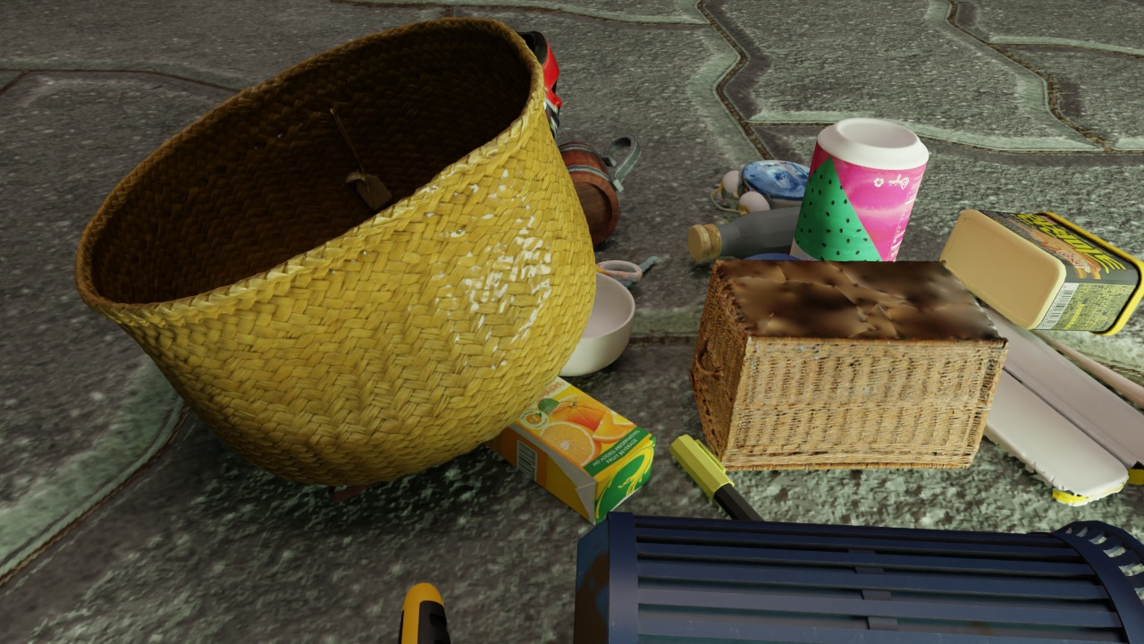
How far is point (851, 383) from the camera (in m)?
0.54
